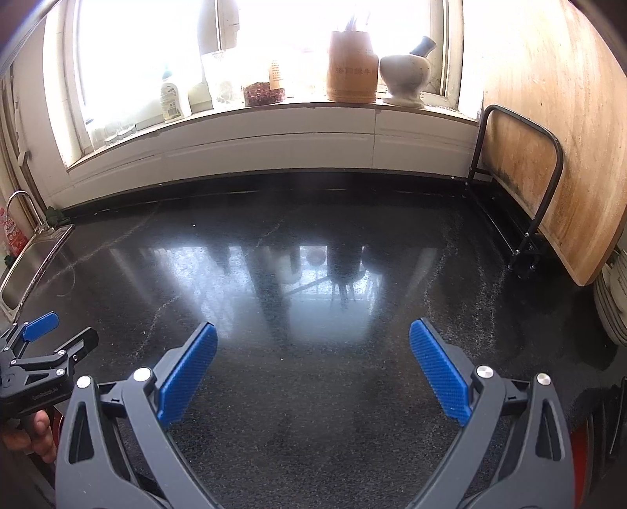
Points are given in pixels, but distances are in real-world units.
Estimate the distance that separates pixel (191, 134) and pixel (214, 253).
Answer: 0.267m
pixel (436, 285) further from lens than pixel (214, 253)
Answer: no
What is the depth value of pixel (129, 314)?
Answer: 0.267m
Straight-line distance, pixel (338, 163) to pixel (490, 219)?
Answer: 0.328m
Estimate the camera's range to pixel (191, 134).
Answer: 0.398m
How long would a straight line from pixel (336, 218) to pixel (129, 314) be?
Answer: 0.365m
